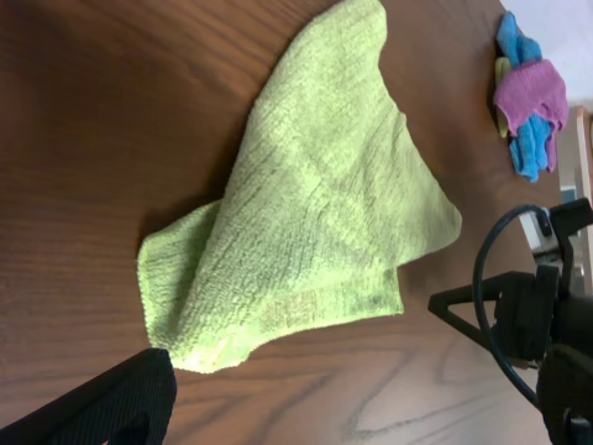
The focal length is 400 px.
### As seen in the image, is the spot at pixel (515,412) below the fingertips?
Yes.

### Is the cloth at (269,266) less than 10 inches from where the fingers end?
Yes.

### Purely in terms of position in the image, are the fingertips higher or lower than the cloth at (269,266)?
Lower.

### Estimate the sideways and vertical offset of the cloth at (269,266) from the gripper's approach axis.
Left 1.7 inches / down 1.8 inches.

